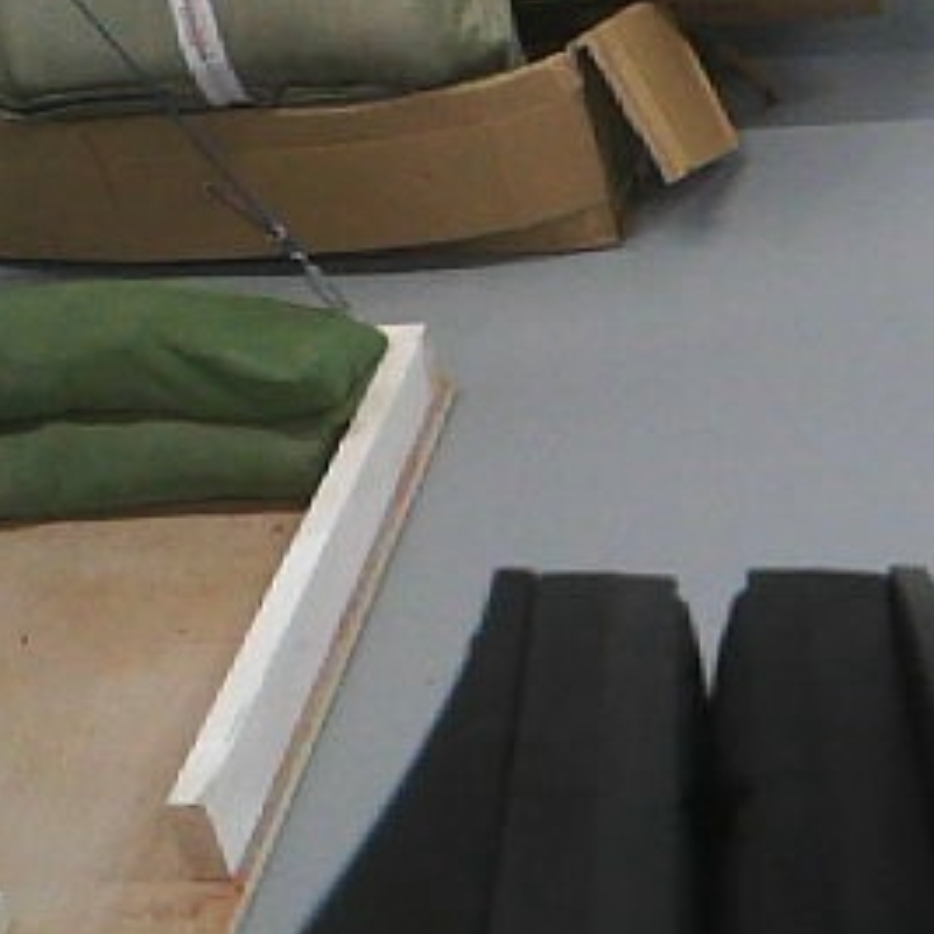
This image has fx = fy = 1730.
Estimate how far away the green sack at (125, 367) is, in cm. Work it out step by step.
Real span ≈ 13.0 cm
Edge pixels: (125, 281), (125, 414)
Apparent span = 414 − 281 = 133 px
Depth = focal length × real span ÷ apparent span = 1730 × 13.0 ÷ 133 = 169.1 cm
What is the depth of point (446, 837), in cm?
10.4
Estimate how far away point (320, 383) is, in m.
1.59
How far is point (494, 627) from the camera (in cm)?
12.9
